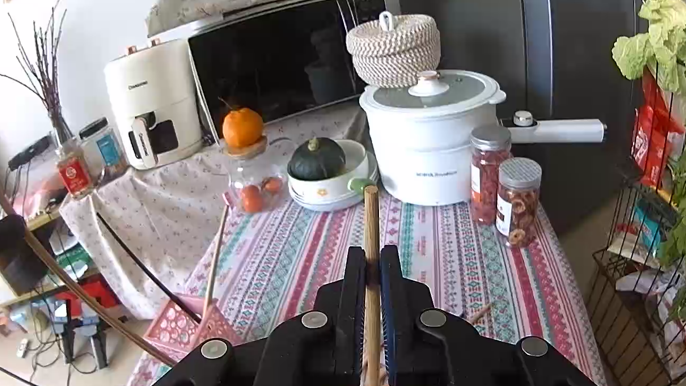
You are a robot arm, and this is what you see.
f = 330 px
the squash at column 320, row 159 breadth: 10 cm.
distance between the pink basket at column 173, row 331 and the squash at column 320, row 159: 36 cm.
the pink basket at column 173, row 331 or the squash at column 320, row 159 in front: The pink basket.
